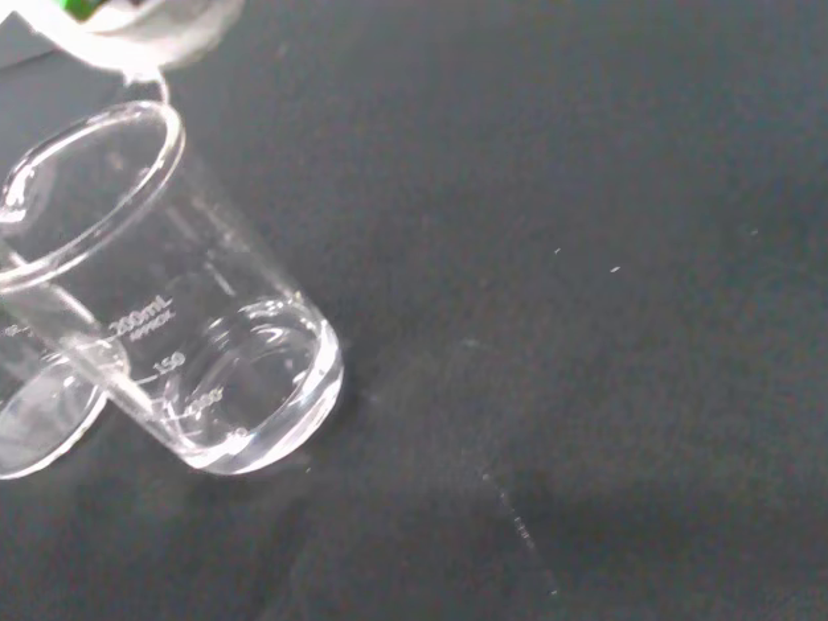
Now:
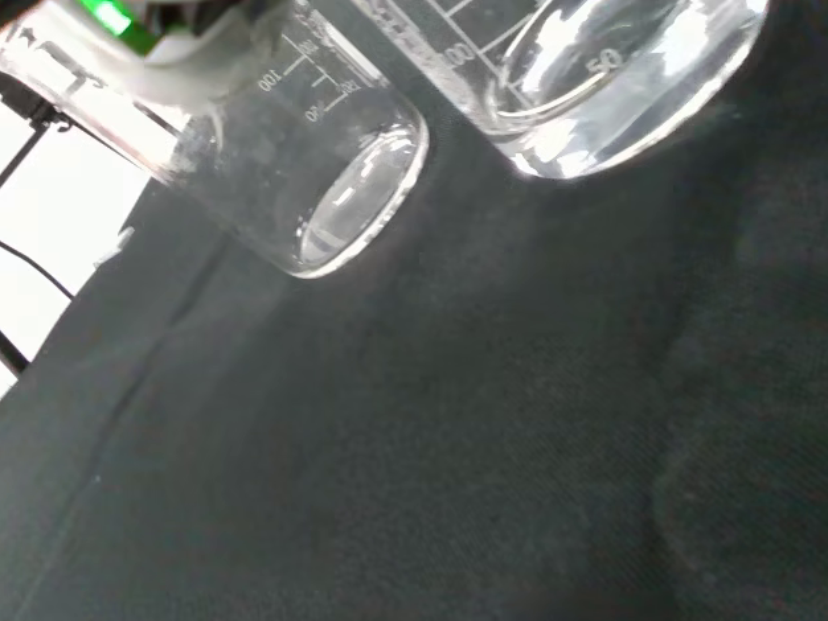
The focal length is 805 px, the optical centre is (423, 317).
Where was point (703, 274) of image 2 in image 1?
[272, 584]
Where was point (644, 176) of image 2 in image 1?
[254, 495]
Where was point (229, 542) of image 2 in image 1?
out of view
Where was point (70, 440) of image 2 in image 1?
out of view
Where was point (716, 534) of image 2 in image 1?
out of view
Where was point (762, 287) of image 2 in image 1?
[297, 604]
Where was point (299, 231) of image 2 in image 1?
out of view
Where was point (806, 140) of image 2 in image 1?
[335, 509]
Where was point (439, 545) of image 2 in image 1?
out of view
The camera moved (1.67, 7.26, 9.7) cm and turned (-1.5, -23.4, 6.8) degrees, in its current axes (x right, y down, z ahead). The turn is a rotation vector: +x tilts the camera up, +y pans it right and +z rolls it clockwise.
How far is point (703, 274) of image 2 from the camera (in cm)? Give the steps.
Same point in image 1: (272, 584)
Lens distortion: small
With the camera's turn undone = (272, 584) rotated by (1.5, 23.4, -6.8) degrees = (637, 561)
Shift in y = 561 − 274 = 287 px
Pixels from centre = 561 − 317 = 244 px
Depth = (focal length × move down − pixels from centre × move ahead) / shift = (805 × 7.26 − 244 × 9.7) / 287 = (5844.3 − 2366.8) / 287 = 3477.5 / 287 = 12.1 cm
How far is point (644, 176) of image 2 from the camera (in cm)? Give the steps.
Same point in image 1: (254, 495)
Lens distortion: small
With the camera's turn undone = (254, 495) rotated by (1.5, 23.4, -6.8) degrees = (608, 472)
Shift in y = 472 − 176 = 296 px
Pixels from centre = 472 − 317 = 155 px
Depth = (focal length × move down − pixels from centre × move ahead) / shift = (805 × 7.26 − 155 × 9.7) / 296 = (5844.3 − 1503.5) / 296 = 4340.8 / 296 = 14.7 cm
